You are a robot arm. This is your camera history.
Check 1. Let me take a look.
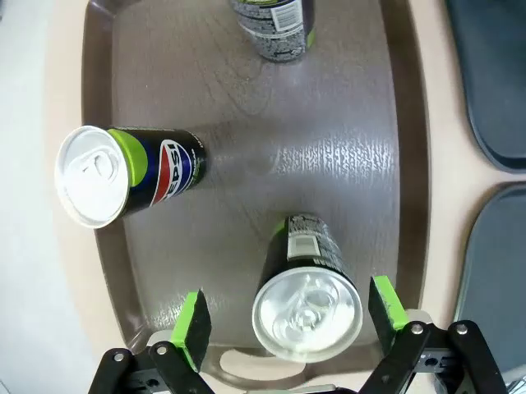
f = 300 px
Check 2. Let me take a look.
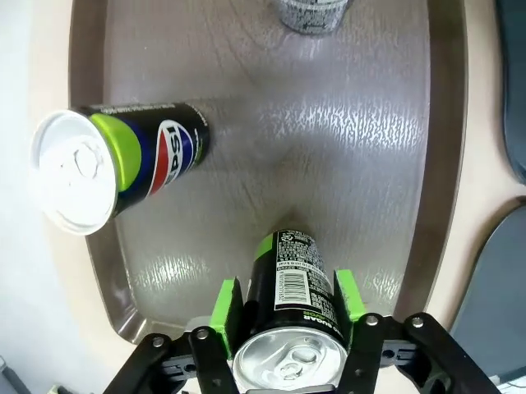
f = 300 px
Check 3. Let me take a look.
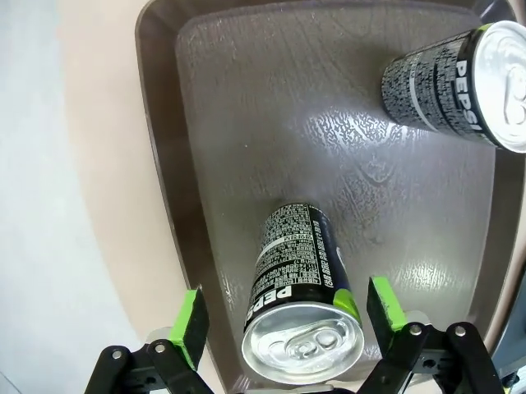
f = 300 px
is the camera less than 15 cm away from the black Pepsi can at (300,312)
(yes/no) yes
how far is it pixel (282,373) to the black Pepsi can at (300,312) 3.8 cm
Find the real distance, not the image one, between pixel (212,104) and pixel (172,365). 16.5 cm
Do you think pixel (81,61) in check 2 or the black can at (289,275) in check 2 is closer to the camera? the black can at (289,275) in check 2
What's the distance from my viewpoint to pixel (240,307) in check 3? 25.1 cm
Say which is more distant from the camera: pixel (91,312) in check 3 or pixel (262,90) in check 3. pixel (91,312) in check 3
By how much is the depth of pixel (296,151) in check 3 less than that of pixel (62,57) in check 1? 4.0 cm
